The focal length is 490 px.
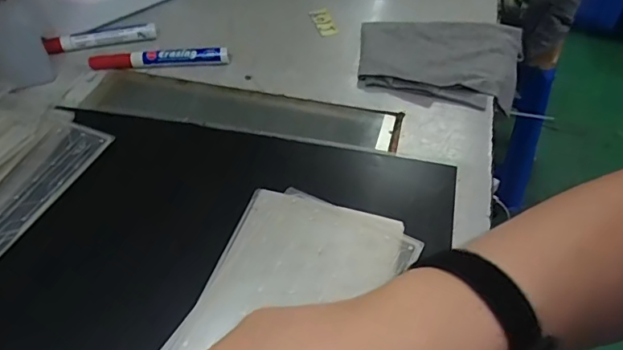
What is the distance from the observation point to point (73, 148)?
0.40 m

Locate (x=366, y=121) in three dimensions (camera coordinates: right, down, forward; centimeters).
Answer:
(5.2, -5.0, 45.3)

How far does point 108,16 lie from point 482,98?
1.394ft

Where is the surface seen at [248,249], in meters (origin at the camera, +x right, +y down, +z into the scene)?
(-0.044, 0.052, 0.342)

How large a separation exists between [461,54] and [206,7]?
0.31 meters

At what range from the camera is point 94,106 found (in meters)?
0.47

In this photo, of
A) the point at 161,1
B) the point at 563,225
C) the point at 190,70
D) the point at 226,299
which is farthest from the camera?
the point at 161,1

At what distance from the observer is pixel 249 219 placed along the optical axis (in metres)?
0.36

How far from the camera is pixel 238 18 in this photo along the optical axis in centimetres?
57.8

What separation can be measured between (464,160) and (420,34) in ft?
0.63

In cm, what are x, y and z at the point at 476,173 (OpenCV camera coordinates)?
(13.6, -0.1, 39.9)

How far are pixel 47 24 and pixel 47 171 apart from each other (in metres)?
0.22

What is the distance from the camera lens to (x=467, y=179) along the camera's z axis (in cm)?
39.5

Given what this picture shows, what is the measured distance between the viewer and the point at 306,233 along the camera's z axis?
349 millimetres

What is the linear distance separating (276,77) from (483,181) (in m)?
0.23

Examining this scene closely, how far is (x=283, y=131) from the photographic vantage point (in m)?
0.43

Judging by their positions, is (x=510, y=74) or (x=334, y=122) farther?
(x=510, y=74)

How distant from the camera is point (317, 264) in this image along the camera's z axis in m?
0.34

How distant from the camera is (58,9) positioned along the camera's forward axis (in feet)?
1.71

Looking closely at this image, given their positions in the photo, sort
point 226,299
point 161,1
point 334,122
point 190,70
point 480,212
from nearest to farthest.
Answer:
point 226,299
point 480,212
point 334,122
point 190,70
point 161,1

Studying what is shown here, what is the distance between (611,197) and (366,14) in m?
0.61

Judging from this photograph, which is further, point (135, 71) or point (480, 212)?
point (135, 71)

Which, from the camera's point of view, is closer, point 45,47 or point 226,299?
point 226,299
